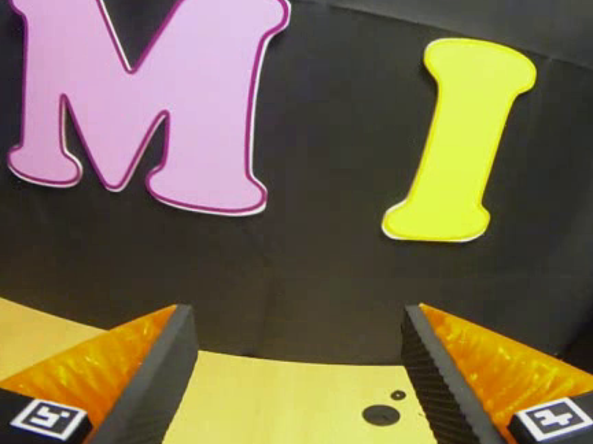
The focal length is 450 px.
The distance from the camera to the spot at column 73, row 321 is 69cm.
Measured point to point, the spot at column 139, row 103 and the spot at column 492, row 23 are 45cm apart.
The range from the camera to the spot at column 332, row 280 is 62cm.
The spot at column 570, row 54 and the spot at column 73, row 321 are 92cm apart.
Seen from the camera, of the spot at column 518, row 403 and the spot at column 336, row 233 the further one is the spot at column 336, row 233.
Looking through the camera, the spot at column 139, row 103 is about 47cm away.
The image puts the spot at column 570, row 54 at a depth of 48cm.
